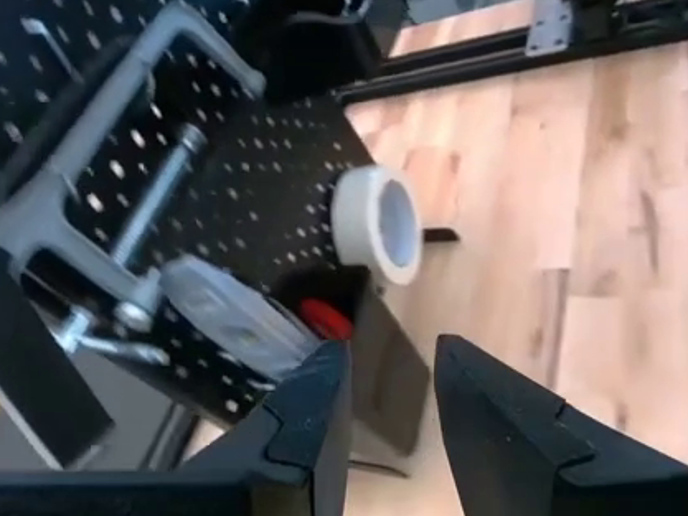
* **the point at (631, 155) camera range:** 21.6 inches
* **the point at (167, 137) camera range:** 13.0 inches
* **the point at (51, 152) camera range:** 10.2 inches
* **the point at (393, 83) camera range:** 31.6 inches
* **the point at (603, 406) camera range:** 16.2 inches
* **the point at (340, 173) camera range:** 19.5 inches
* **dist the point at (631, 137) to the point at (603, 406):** 12.0 inches
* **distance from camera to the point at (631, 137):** 22.2 inches
